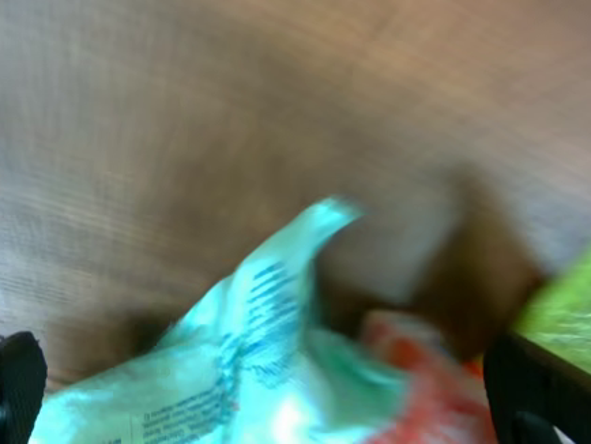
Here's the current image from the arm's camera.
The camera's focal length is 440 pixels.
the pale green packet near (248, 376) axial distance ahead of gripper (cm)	0.9
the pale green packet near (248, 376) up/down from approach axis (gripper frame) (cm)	1.6 down
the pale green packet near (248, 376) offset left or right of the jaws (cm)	0.4 to the left
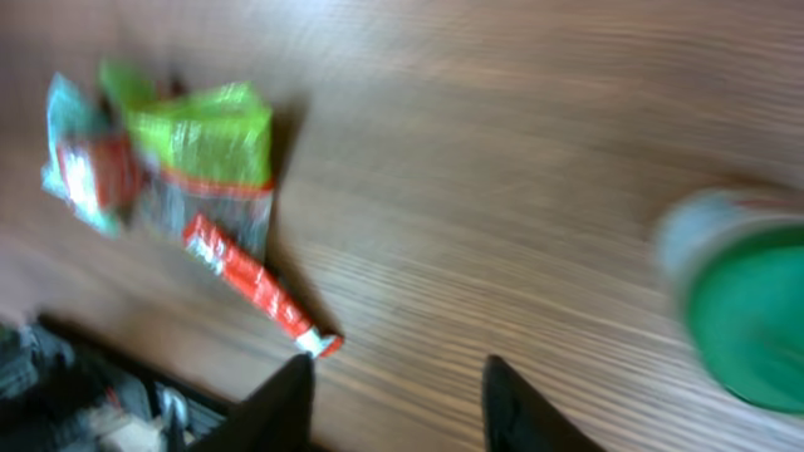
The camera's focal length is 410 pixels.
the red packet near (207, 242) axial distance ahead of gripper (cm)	20.0
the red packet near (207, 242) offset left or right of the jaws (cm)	14.5 to the left
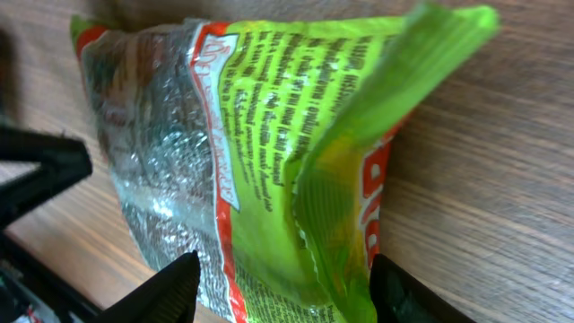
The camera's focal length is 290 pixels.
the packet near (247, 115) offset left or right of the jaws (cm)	0.9 to the left
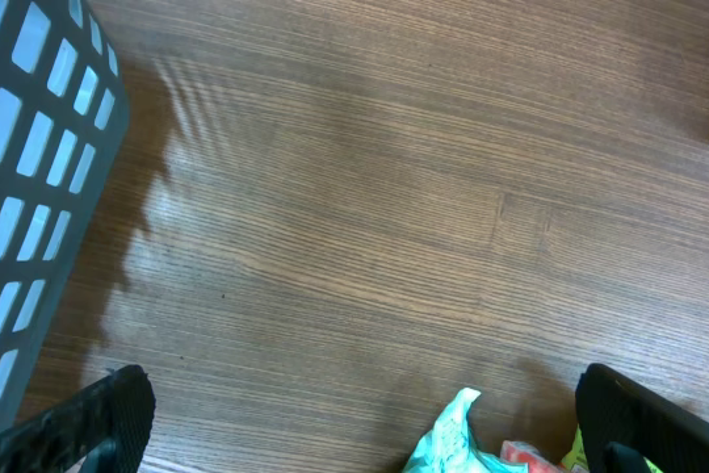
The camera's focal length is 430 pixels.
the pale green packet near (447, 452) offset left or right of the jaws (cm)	4.7 to the right
